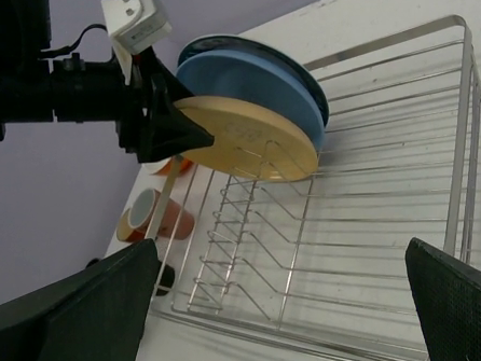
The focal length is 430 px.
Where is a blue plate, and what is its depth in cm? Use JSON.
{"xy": [229, 73], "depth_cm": 47.0}
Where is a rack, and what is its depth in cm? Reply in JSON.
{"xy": [289, 265], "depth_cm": 51.9}
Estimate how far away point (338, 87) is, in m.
0.603
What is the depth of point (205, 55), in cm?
45.8
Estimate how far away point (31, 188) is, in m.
0.808
